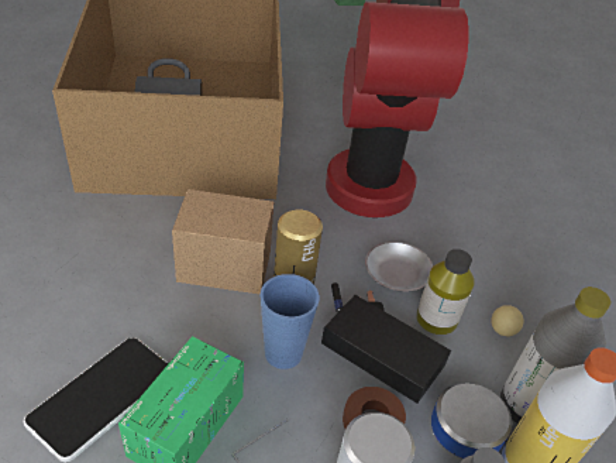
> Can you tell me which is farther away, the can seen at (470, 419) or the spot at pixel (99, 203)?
spot at pixel (99, 203)
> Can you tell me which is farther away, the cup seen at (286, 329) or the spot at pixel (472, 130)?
spot at pixel (472, 130)
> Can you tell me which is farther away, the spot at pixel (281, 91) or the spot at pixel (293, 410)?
spot at pixel (281, 91)
